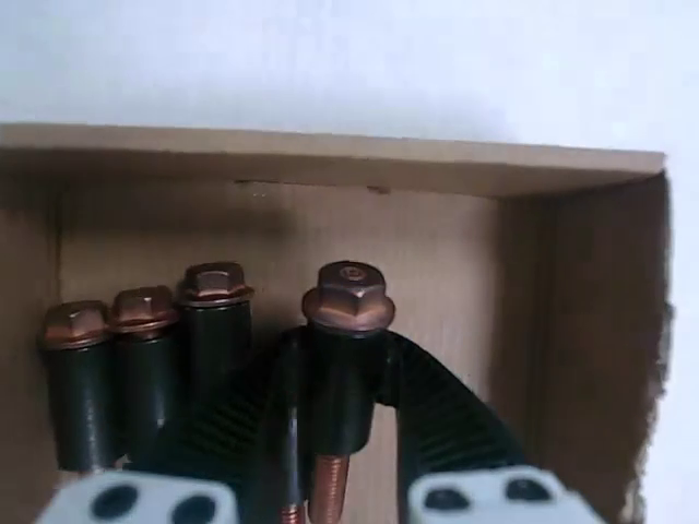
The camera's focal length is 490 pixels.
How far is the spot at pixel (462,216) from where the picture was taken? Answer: Close to 0.156 m.
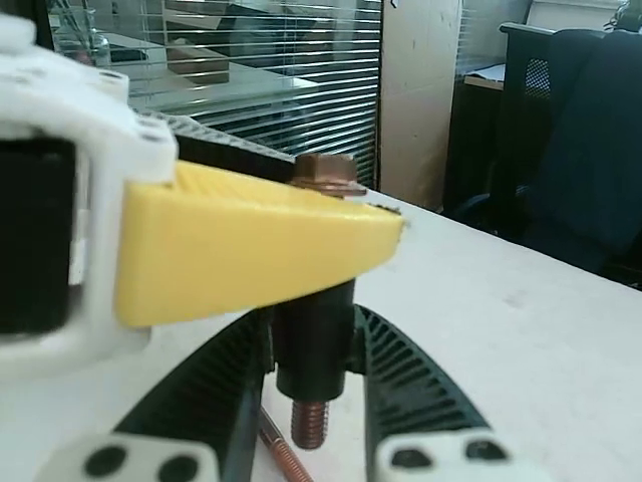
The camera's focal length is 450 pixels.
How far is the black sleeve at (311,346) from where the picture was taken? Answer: Close to 0.119 m.
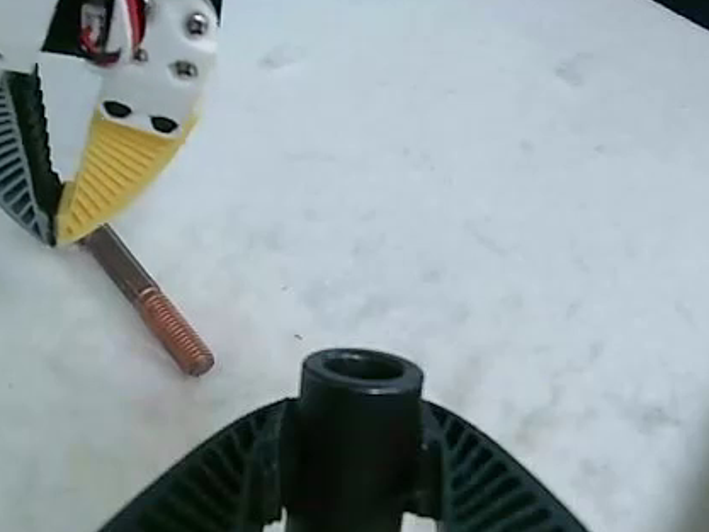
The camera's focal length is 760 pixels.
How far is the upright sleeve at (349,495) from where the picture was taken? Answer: Close to 0.119 m.
